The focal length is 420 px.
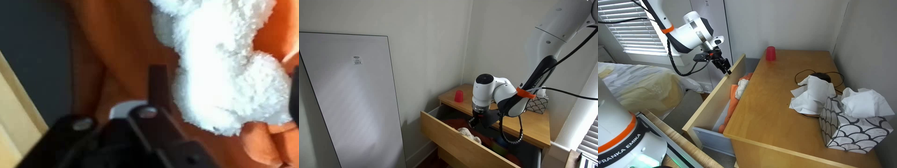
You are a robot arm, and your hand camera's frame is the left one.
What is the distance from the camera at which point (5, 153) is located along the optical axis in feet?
0.884

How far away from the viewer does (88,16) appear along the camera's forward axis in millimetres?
408

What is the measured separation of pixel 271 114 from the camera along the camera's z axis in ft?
1.097

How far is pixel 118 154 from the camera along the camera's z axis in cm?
11.8

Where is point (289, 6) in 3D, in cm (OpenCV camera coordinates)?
(11.3, -6.3, 33.8)

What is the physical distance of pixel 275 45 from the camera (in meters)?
0.348

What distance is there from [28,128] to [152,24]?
0.532ft

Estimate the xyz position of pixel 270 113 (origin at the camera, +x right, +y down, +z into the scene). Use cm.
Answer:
(9.4, 2.3, 33.4)

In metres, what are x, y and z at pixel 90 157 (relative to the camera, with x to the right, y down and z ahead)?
(-0.015, 0.019, 0.111)

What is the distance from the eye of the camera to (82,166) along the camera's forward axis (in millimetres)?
108

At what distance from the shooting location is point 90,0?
39.8cm

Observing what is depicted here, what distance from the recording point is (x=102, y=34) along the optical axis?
416 mm

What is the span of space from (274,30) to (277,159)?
4.29 inches

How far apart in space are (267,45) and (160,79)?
22.1 cm

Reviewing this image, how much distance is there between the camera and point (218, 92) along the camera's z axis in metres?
0.328
